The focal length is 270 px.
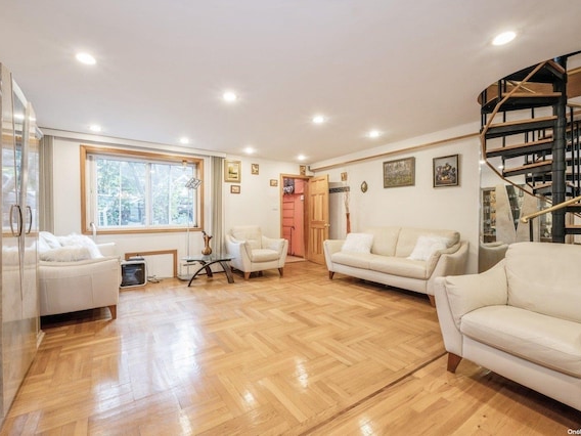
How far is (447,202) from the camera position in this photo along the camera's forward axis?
4.09m

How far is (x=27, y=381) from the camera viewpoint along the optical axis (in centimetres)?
172

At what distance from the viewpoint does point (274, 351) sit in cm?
216

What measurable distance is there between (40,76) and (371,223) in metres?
4.85

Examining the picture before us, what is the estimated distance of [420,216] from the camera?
4407 millimetres

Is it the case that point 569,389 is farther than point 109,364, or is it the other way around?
point 109,364

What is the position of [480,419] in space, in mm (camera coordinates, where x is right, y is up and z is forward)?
(1010, -1073, 1479)

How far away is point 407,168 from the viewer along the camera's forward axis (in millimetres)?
4551

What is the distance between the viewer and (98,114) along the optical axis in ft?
10.5

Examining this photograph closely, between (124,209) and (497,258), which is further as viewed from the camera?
(124,209)

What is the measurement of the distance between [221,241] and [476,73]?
436 cm

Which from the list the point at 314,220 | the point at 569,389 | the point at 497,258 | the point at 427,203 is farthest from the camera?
the point at 314,220

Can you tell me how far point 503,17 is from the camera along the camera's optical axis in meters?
1.67

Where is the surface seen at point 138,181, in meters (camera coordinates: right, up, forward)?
(-2.61, 0.62, 4.60)

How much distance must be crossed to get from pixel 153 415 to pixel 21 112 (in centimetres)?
212

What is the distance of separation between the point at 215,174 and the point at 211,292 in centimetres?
226

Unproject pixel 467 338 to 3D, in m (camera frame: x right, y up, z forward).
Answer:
(1.16, -0.79, 1.82)

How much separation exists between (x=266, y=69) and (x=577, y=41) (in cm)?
219

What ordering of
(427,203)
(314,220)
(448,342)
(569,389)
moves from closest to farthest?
(569,389), (448,342), (427,203), (314,220)

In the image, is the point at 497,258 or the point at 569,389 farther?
the point at 497,258

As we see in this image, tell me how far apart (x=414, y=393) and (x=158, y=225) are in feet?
14.6

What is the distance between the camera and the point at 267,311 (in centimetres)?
306

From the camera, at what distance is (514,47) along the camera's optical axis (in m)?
1.98
